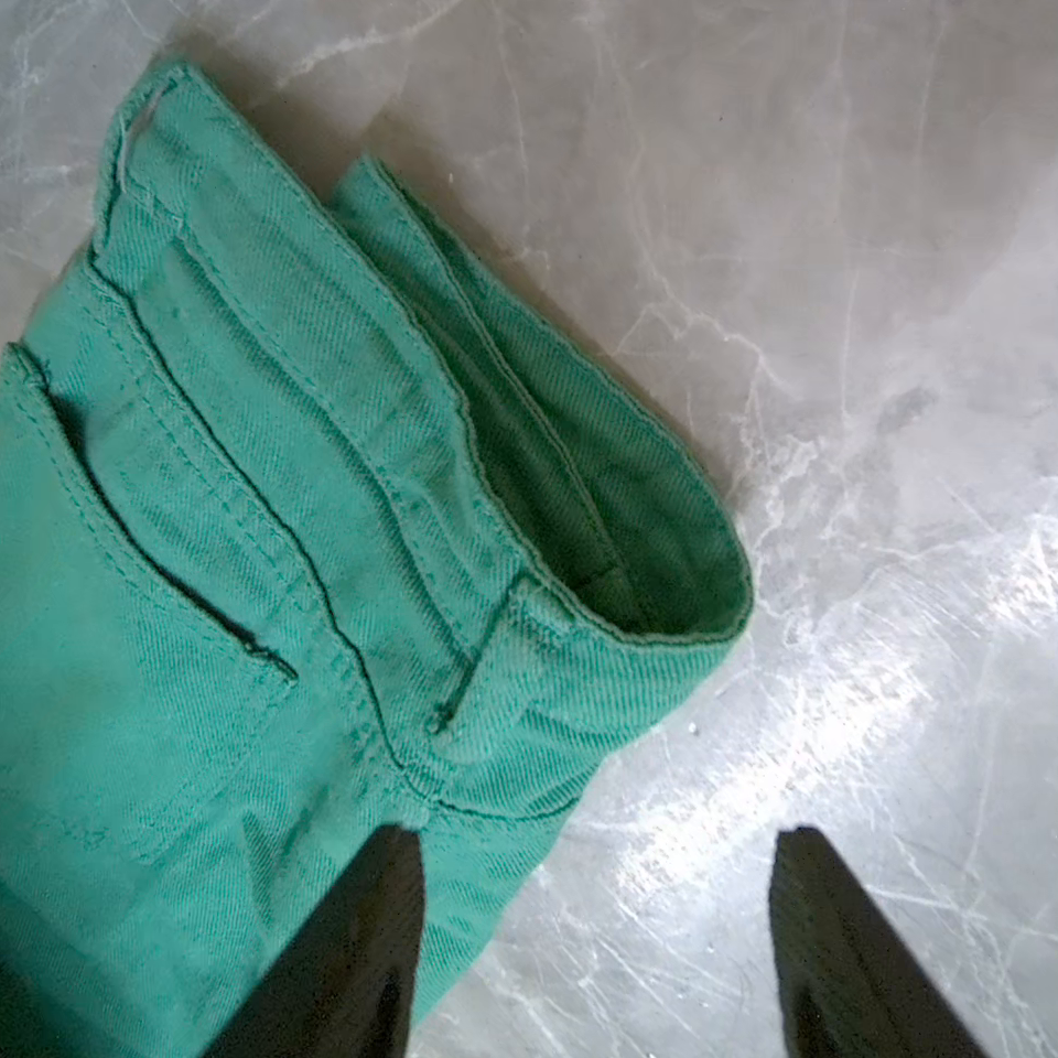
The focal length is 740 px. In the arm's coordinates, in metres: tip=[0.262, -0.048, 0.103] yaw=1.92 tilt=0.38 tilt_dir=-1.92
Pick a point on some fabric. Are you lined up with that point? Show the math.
Fabric: at (322, 564)
Going straight down, the gripper lands at: (664, 639)
Offset right in the image ≈ -0.089 m
Offset up in the image ≈ 0.001 m
Image right, in the arm's axes = (cos(yaw), sin(yaw)) = (cos(1.92), sin(1.92)) = (-0.342, 0.940)
Image up, in the arm's axes = (-sin(yaw), cos(yaw)) = (-0.940, -0.342)
Move = offset right × image right + offset up × image up = -0.089 × (-0.342, 0.940) + 0.001 × (-0.940, -0.342) = (0.029, -0.084) m
Goal = tip + move = (0.262, -0.048) + (0.029, -0.084) = (0.291, -0.132) m
Length of the move = √(0.029² + (-0.084)²) = 0.089 m
Lined up (within 0.02 m)? 0.089 ≥ 0.02, so no
